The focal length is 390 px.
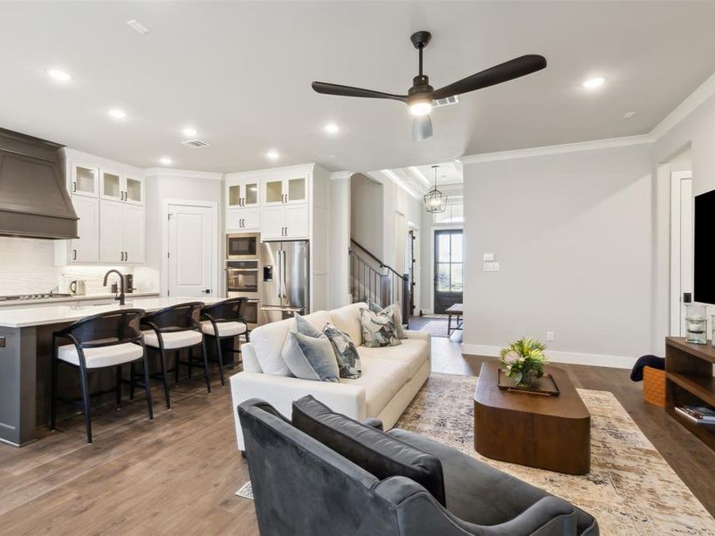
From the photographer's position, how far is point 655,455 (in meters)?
2.69

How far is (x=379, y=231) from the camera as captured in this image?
8012 millimetres

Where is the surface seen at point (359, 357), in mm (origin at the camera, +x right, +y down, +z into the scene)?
(14, 753, 3265)

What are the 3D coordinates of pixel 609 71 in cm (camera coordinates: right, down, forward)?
(207, -161, 328)

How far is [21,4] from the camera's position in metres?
2.32

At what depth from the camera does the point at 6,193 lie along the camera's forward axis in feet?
14.3

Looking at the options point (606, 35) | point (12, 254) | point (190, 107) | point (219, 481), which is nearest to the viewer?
point (219, 481)

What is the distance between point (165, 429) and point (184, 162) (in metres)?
4.19

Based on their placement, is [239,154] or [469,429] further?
[239,154]

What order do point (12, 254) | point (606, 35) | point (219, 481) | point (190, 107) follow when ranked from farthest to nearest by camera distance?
point (12, 254)
point (190, 107)
point (606, 35)
point (219, 481)

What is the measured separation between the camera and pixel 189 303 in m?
3.75

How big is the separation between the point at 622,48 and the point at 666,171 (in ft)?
8.21

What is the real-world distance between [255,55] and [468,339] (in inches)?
178

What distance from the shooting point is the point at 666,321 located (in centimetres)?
475

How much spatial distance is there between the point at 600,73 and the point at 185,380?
16.2 feet

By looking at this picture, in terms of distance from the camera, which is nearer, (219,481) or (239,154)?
(219,481)

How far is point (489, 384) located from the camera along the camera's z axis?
2955 mm

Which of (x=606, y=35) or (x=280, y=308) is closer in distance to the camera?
(x=606, y=35)

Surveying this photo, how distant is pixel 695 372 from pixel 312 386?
3.30 meters

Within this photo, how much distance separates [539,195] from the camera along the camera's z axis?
5422 millimetres

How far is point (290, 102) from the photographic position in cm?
377

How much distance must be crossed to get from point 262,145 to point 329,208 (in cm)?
181

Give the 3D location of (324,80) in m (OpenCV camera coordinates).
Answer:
(-0.29, -1.63, 3.37)
